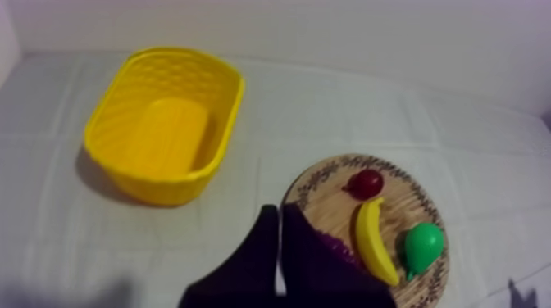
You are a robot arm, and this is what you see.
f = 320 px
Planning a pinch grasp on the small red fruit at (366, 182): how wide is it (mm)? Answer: 59
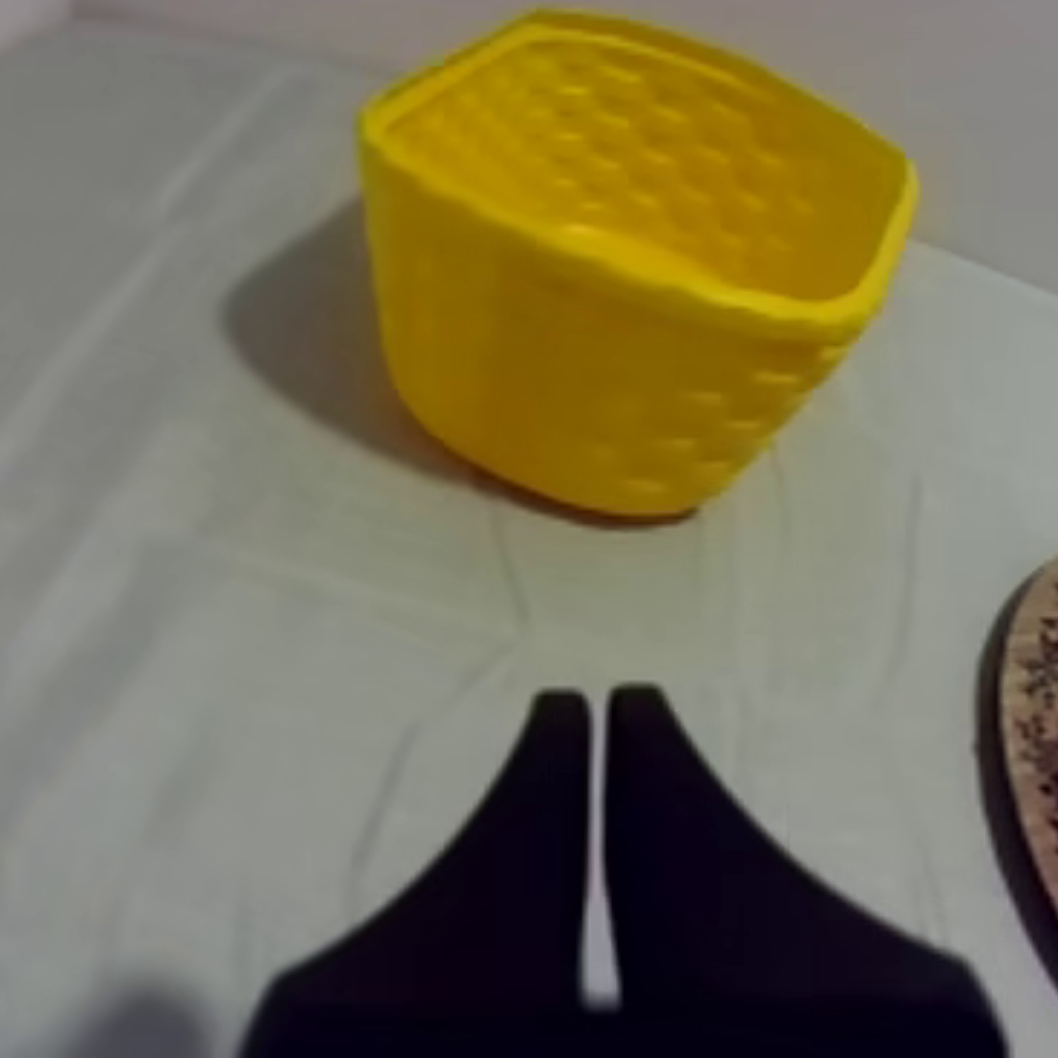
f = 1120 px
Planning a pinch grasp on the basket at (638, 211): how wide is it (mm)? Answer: 172
